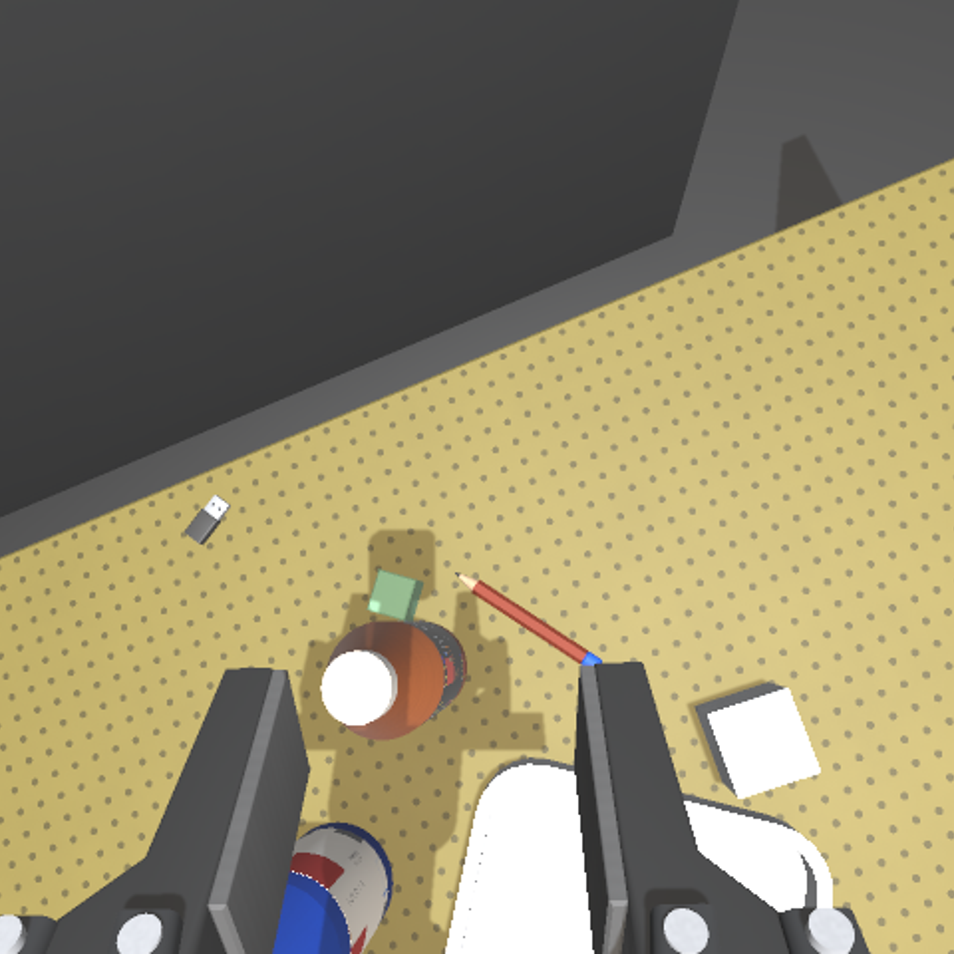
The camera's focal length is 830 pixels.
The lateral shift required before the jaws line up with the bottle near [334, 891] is 0.064 m left.
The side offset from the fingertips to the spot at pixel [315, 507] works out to 0.101 m left.
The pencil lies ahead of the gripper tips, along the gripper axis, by 0.278 m.
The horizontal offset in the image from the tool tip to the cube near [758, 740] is 0.153 m right.
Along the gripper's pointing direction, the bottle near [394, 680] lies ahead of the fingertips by 0.157 m.
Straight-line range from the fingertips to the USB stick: 0.436 m.
